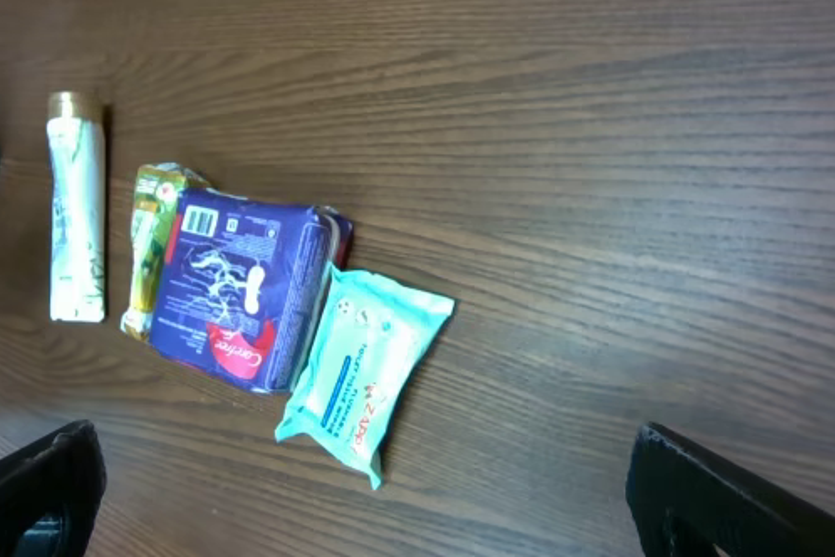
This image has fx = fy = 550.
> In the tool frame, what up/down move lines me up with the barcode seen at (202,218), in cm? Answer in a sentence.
Move 6.7cm down.
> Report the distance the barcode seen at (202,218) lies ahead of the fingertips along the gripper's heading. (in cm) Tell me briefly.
Roughly 28.6cm.
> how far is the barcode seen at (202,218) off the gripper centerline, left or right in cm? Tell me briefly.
Maybe 11.5cm to the left.
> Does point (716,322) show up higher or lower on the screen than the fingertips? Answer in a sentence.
In the photo, point (716,322) appears higher than the fingertips.
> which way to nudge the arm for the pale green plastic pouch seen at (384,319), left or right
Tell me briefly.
Right, no doubt.
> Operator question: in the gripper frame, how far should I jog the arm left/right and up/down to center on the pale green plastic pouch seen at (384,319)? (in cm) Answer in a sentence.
Shift 1.3cm to the right and 10.9cm down.
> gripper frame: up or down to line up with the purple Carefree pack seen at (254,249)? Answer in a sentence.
It's down in the gripper's frame.
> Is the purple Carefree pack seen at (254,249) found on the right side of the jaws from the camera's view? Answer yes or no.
no
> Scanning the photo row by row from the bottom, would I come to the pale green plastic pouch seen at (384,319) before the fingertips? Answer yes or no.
No.
